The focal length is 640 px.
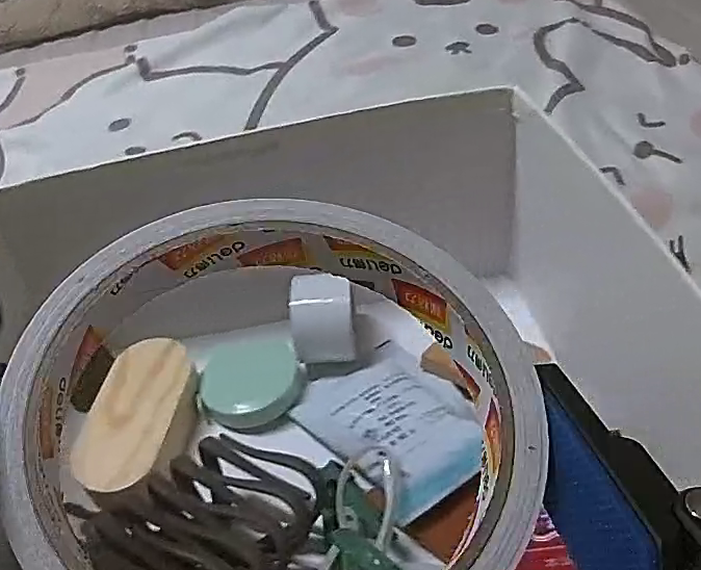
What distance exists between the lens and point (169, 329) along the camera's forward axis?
33.3cm

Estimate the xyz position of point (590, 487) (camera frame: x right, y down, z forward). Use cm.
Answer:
(3.6, 3.1, 8.9)

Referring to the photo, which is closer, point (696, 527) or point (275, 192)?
point (696, 527)

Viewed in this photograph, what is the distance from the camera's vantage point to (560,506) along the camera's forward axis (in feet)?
0.321

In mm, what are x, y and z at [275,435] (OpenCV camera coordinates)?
(-33, 70, 290)

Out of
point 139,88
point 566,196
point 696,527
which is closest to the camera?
point 696,527

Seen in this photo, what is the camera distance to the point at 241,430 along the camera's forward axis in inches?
11.51

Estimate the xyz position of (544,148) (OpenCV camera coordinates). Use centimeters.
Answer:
(8.5, -5.6, 26.4)

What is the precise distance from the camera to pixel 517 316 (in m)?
0.332

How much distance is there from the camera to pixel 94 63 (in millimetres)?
591

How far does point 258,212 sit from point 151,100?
1.527 ft

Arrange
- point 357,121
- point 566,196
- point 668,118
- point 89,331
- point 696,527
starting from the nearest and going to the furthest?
point 696,527 → point 89,331 → point 566,196 → point 357,121 → point 668,118

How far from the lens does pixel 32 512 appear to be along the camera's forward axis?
3.25 inches

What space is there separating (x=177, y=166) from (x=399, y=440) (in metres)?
0.152

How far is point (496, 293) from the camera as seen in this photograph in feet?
1.128

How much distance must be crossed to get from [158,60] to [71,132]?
128mm

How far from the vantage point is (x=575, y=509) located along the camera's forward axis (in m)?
0.093

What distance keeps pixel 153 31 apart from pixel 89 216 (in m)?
0.495

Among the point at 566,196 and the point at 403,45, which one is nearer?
the point at 566,196

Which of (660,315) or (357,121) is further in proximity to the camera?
(357,121)

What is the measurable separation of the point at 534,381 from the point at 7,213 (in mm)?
255

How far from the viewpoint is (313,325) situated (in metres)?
0.293

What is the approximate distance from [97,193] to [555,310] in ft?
0.723
